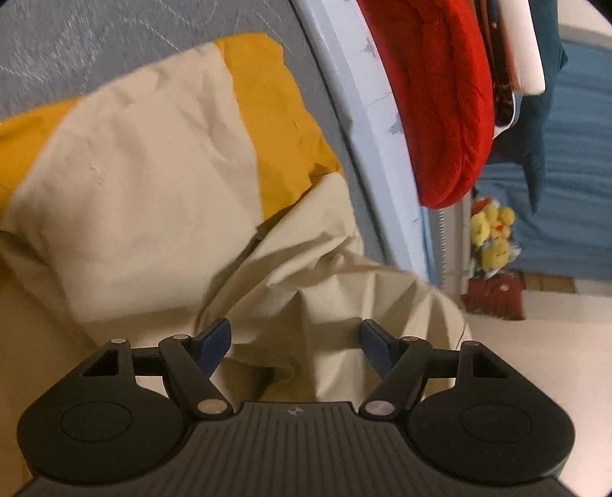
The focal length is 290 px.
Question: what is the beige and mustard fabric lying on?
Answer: it's lying on a grey surface with faint pale line markings.

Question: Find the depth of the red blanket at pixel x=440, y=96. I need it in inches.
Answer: 15.9 inches

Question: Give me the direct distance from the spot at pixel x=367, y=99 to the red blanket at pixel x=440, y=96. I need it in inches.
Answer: 6.1 inches

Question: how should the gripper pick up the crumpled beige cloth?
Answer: pinch a raised fold and lift slowly

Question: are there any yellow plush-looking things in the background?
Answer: yes, there's a small bunch of them off to the right.

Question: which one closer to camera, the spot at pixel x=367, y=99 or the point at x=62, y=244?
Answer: the point at x=62, y=244

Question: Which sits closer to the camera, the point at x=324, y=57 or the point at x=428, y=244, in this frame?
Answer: the point at x=324, y=57

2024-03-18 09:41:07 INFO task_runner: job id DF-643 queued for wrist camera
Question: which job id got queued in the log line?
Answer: DF-643

